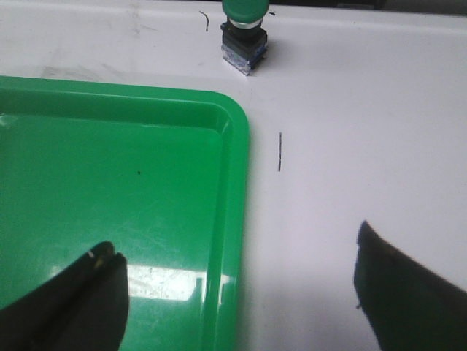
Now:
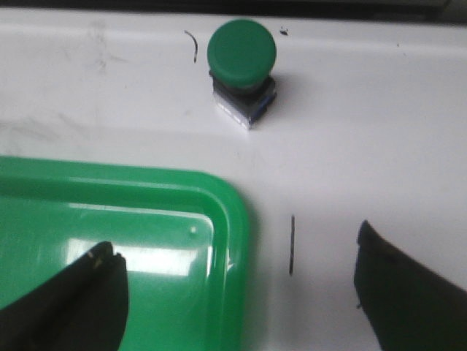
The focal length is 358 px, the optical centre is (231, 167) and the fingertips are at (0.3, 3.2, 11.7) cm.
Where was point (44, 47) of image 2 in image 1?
[92, 19]
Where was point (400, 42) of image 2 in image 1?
[356, 21]
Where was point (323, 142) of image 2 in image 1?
[303, 84]
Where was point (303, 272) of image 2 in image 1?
[289, 170]
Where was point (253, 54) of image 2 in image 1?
[253, 4]
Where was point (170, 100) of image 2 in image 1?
[187, 56]
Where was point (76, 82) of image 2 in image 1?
[117, 43]
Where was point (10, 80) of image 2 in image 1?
[64, 40]
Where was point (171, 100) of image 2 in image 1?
[188, 56]
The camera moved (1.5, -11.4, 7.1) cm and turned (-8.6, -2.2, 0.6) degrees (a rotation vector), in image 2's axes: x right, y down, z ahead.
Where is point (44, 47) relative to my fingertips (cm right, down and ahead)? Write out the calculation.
In image 1: (92, 19)
Lens distortion: small
With the camera's turn undone = (92, 19) rotated by (8.6, 2.2, -0.6) degrees = (96, -44)
Shift in y = -44 - 47 = -91 px
Pixels from centre = -44 - 167 = -211 px
Depth = (focal length × move down - pixels from centre × move ahead) / shift = (358 × (-11.4) - (-211) × 7.1) / (-91) = (-4081.2 - (-1498.1)) / (-91) = -2583.1 / (-91) = 28.4 cm
Right of the camera ≈ -14.7 cm
Down from the camera ≈ -9.3 cm
Offset = (right, down, depth) - fingertips = (-14.7, -9.3, 28.4) - (0.3, 3.2, 11.7) = (-15.0, -12.5, 16.7) cm
Between the fingers? no
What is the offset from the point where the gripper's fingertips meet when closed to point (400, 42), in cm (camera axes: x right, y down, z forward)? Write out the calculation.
In image 1: (356, 21)
Lens distortion: small
With the camera's turn undone = (356, 21) rotated by (8.6, 2.2, -0.6) degrees = (380, -51)
Shift in y = -51 - 42 = -93 px
Pixels from centre = -51 - 167 = -218 px
Depth = (focal length × move down - pixels from centre × move ahead) / shift = (358 × (-11.4) - (-218) × 7.1) / (-93) = (-4081.2 - (-1547.8)) / (-93) = -2533.4 / (-93) = 27.2 cm
Right of the camera ≈ 12.7 cm
Down from the camera ≈ -9.4 cm
Offset = (right, down, depth) - fingertips = (12.7, -9.4, 27.2) - (0.3, 3.2, 11.7) = (12.4, -12.6, 15.5) cm
Between the fingers? no
